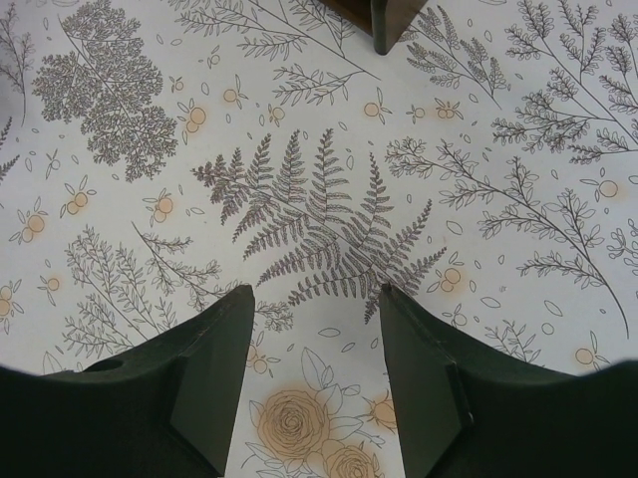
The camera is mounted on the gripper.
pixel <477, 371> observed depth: 3 inches
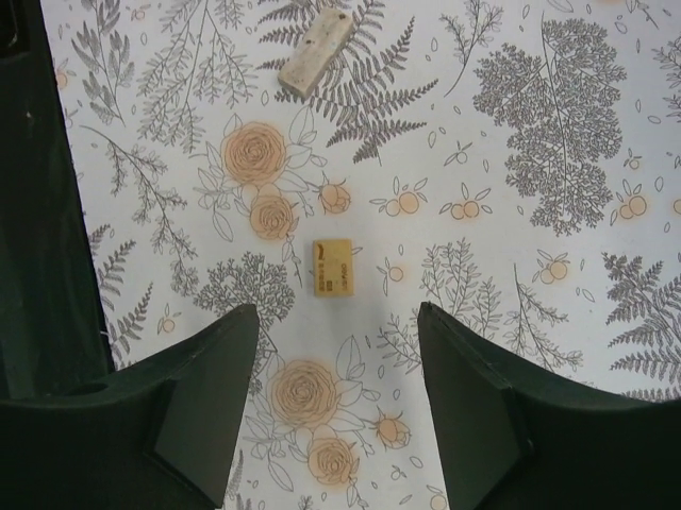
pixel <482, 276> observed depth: 10 inches
